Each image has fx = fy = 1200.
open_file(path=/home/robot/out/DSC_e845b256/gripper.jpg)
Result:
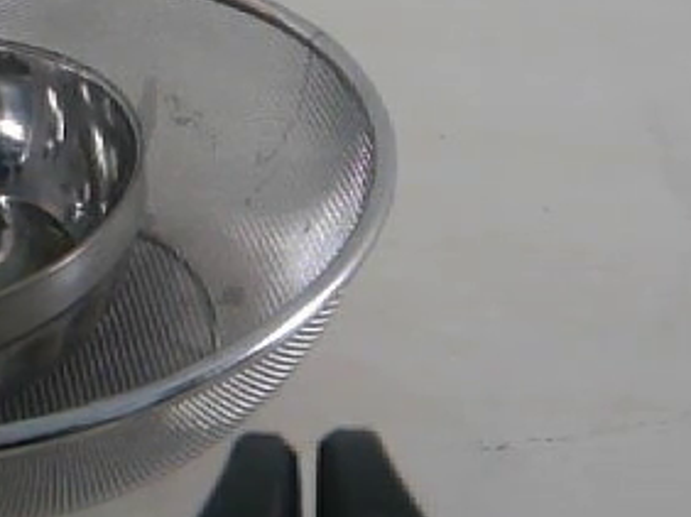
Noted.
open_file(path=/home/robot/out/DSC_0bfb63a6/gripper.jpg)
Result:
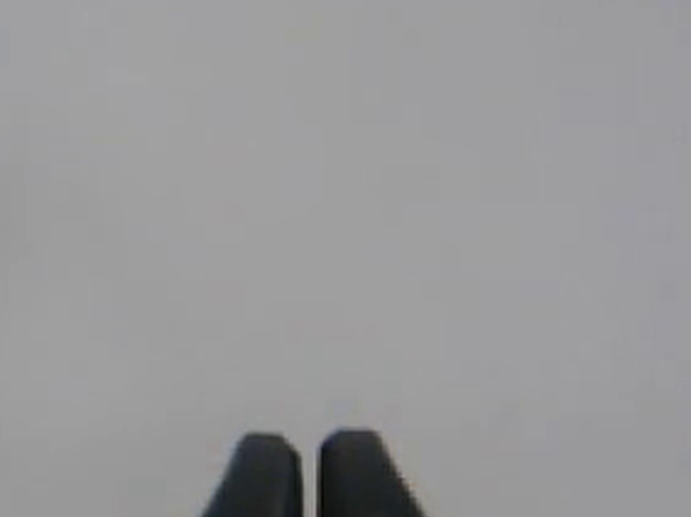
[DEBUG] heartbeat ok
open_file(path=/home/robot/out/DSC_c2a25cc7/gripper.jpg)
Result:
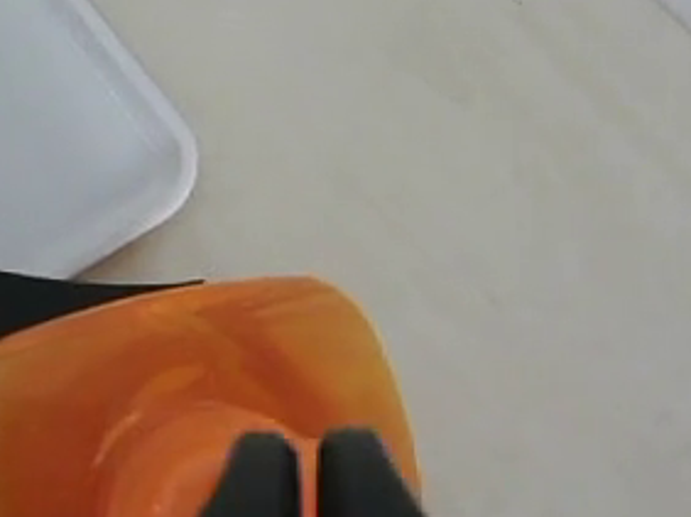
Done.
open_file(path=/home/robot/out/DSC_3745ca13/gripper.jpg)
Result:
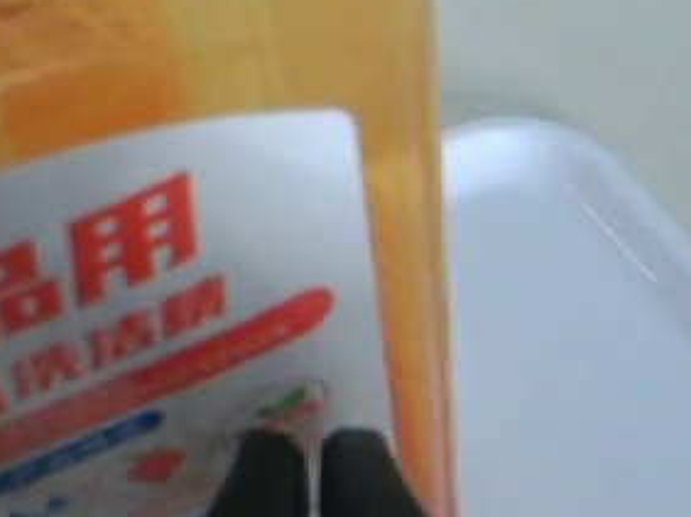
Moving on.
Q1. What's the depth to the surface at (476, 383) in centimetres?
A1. 29.0

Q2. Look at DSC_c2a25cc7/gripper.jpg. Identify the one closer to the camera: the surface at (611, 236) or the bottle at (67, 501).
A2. bottle at (67, 501)

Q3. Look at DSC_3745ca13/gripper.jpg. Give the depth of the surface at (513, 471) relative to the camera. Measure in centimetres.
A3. 27.4

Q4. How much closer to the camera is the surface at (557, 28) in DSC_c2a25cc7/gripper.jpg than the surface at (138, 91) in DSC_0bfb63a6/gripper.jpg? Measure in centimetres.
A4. 8.0

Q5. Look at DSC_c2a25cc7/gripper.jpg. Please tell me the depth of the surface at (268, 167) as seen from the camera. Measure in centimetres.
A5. 48.1

